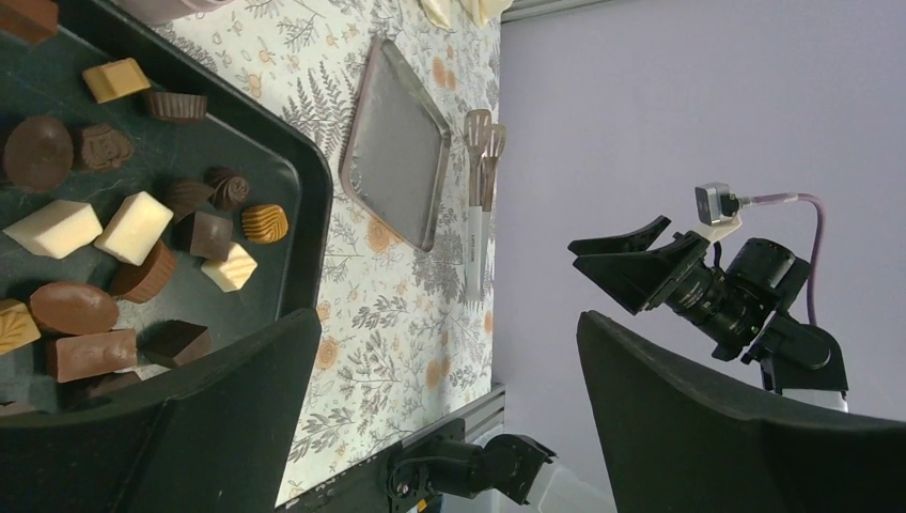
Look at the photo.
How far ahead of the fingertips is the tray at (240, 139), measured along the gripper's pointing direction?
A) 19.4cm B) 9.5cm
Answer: A)
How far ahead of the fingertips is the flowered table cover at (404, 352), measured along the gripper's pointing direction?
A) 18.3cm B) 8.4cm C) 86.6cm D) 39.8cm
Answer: A)
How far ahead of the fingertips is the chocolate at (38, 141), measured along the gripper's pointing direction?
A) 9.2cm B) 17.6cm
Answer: A)
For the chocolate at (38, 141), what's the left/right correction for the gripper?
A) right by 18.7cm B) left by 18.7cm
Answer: B)
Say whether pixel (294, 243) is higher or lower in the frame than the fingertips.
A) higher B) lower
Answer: A)
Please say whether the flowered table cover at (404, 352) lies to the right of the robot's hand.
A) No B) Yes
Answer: A)
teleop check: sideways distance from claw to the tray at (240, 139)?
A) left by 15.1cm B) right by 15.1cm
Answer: A)
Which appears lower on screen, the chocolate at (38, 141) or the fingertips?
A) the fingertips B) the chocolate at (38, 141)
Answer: A)
